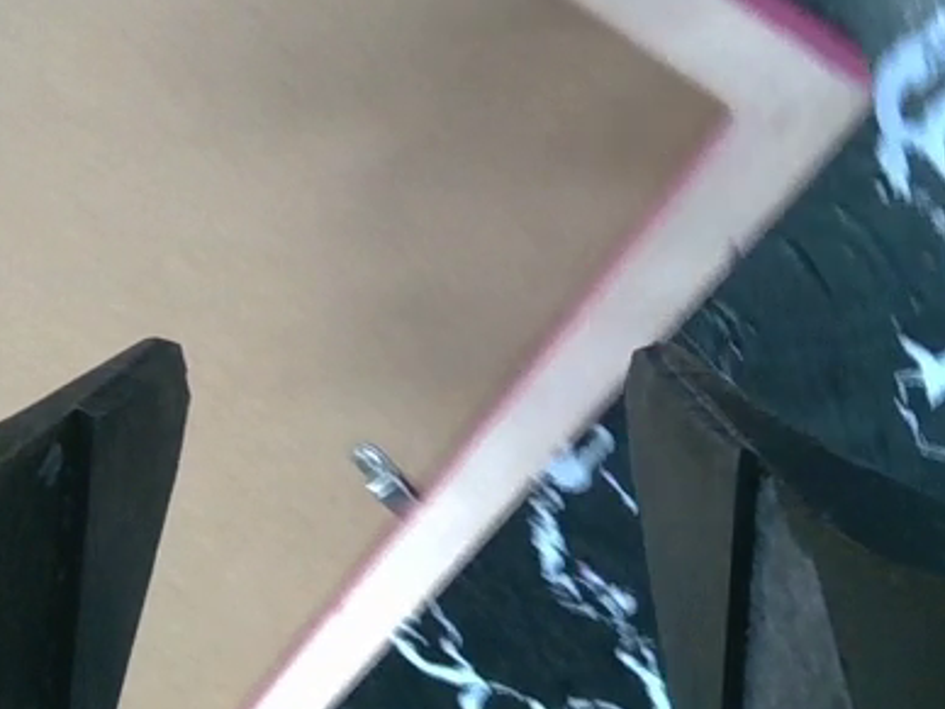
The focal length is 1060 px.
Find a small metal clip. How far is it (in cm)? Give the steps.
Location: (390, 490)
Edges: (357, 446), (408, 510)
Apparent span = sqrt((408 - 357)^2 + (510 - 446)^2) = 82 px
Real span: about 1.9 cm
Distance from the camera = focal length * real span / apparent span = 1060 * 1.9 / 82 = 24.6 cm
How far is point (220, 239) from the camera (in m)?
0.214
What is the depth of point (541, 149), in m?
0.187
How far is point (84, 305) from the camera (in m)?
0.232
